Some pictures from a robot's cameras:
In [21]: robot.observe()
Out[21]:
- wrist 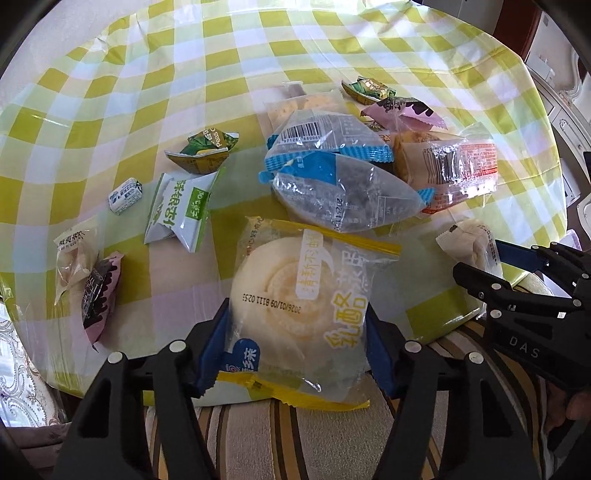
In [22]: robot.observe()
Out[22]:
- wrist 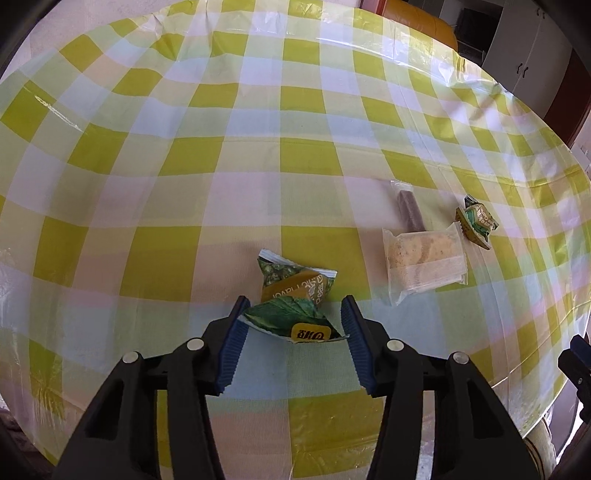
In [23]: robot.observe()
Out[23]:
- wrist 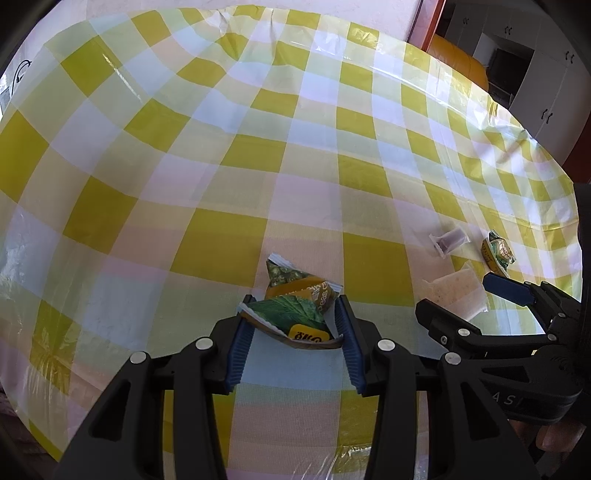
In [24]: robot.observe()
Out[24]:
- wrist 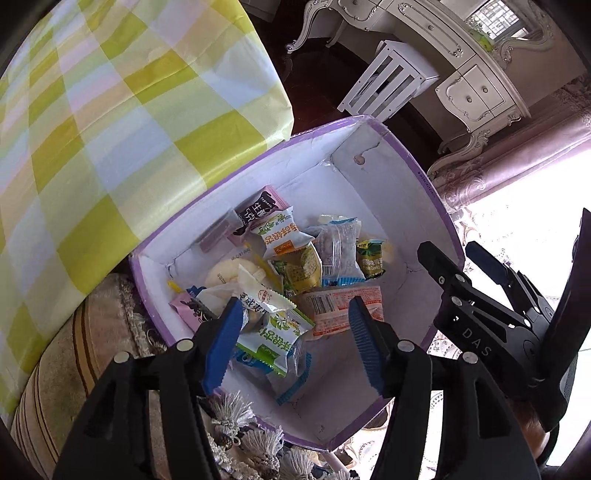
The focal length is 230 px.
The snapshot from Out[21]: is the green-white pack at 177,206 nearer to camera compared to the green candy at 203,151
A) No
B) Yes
B
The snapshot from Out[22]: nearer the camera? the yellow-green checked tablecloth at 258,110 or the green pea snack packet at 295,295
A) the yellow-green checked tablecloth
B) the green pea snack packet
B
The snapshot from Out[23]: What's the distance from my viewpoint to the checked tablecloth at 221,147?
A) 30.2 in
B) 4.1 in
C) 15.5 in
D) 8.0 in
D
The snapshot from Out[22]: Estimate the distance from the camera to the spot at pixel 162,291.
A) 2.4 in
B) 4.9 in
B
